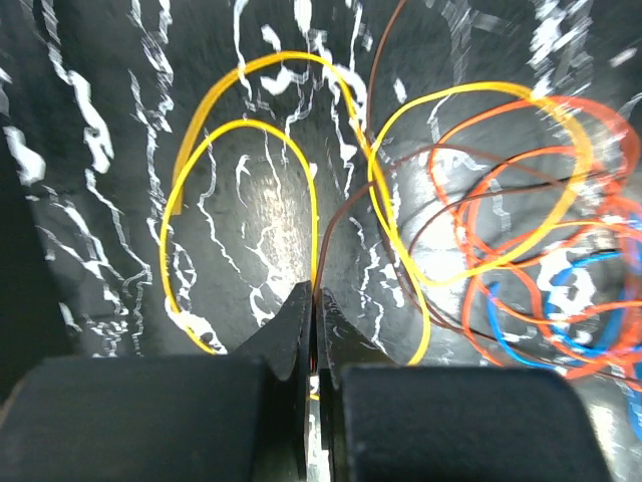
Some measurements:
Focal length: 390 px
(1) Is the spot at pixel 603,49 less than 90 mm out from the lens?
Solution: No.
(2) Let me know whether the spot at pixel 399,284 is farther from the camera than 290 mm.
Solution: No.
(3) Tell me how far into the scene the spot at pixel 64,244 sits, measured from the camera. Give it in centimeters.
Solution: In this image, the depth of the spot at pixel 64,244 is roughly 23.8 cm.
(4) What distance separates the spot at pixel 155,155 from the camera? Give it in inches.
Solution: The distance between the lens and the spot at pixel 155,155 is 8.5 in.
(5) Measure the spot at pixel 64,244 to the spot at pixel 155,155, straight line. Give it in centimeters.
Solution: The actual distance between the spot at pixel 64,244 and the spot at pixel 155,155 is close to 8.5 cm.
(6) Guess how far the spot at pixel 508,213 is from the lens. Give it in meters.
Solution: The spot at pixel 508,213 appears at a camera distance of 0.204 m.
